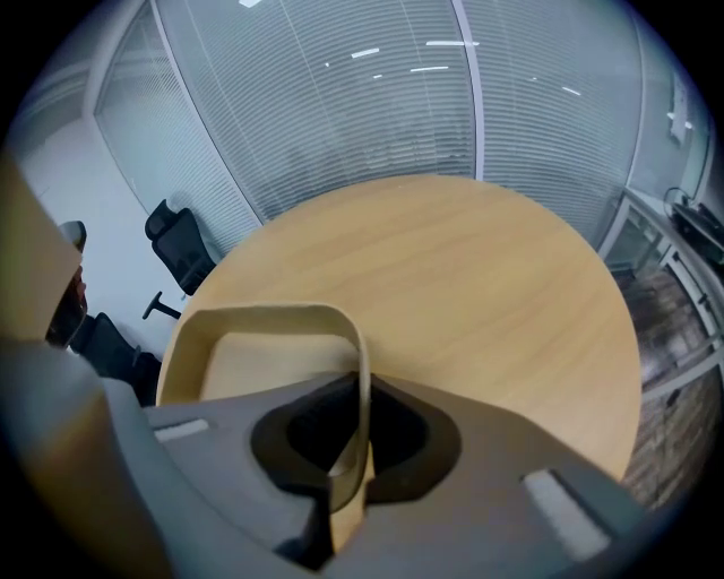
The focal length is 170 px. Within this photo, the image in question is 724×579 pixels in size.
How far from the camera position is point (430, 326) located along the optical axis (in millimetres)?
184

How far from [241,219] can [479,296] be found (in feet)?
3.884

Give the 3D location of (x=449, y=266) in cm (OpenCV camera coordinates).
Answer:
(12.5, -3.0, 23.2)

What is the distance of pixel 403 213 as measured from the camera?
1.211 feet

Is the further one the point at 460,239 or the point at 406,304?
the point at 460,239

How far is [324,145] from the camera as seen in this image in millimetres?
565

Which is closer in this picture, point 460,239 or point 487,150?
point 460,239

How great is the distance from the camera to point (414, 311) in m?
0.203

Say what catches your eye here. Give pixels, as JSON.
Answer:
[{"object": "container", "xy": [272, 317]}]

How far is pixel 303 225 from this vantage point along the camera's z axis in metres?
0.477

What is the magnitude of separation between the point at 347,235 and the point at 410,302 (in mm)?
220

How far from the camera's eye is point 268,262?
1.263 ft

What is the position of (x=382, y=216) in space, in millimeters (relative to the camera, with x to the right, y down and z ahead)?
(45, -165, 383)

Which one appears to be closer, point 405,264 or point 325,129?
point 405,264

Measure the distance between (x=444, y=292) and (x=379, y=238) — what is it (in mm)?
172

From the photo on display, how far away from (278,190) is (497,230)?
892mm

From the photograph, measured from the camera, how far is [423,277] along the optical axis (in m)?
0.232

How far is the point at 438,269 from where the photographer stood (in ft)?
0.770
